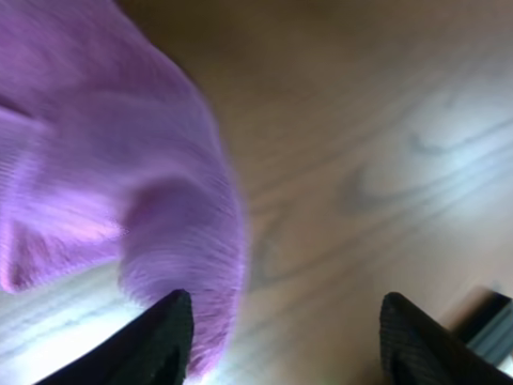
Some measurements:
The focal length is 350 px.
How big is the sideways gap from the hand to the purple cloth at pixel (89, 182), and which way in metres? Round it.
Left 0.10 m.

How much further along its pointing direction must the tool tip go to reach the level of the purple cloth at pixel (89, 182) in metres? Round it.
0.09 m.

